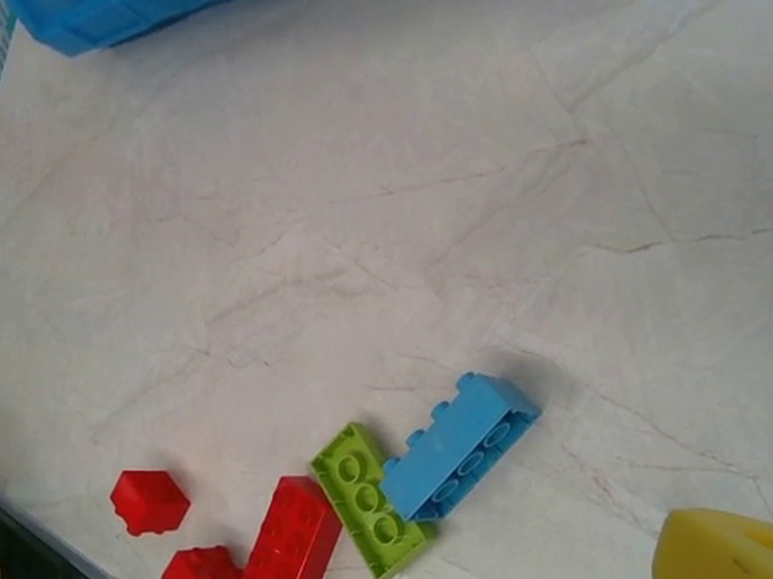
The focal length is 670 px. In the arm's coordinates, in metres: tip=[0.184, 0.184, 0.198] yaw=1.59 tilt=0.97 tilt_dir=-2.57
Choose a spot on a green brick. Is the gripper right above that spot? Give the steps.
Green brick: at (347, 468)
Where the gripper would land: (645, 523)
Gap right in the image ≈ -0.125 m
Gap up in the image ≈ 0.025 m
Image right, in the arm's axes = (cos(yaw), sin(yaw)) = (cos(1.59), sin(1.59)) = (-0.019, 1.000)
Image up, in the arm's axes = (-sin(yaw), cos(yaw)) = (-1.000, -0.019)
Move = gap right × image right + gap up × image up = -0.125 × (-0.019, 1.000) + 0.025 × (-1.000, -0.019) = (-0.023, -0.125) m
Goal = tip + move = (0.184, 0.184) + (-0.023, -0.125) = (0.161, 0.059) m
Distance to move = √((-0.023)² + (-0.125)²) = 0.127 m
Lined up (within 0.02 m)? 0.127 ≥ 0.02, so no
